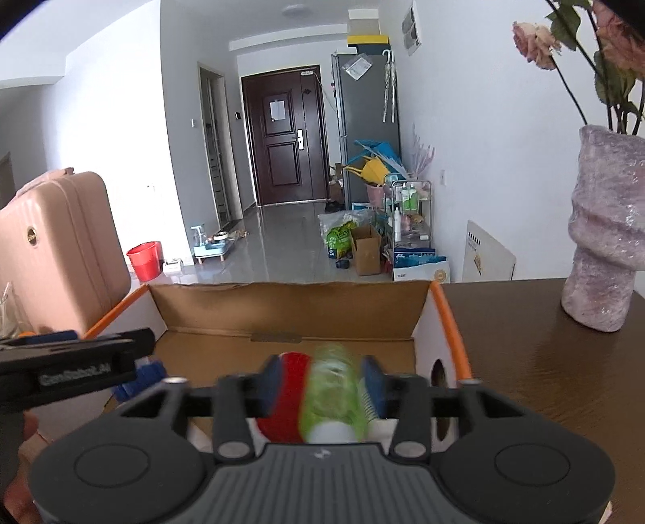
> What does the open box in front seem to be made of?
cardboard
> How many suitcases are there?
one
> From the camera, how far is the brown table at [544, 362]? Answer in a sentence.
Measured from the camera, the brown table at [544, 362] is 0.24 m away.
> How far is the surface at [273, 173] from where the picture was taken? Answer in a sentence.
The surface at [273, 173] has a depth from the camera of 4.24 m.
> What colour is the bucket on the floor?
red
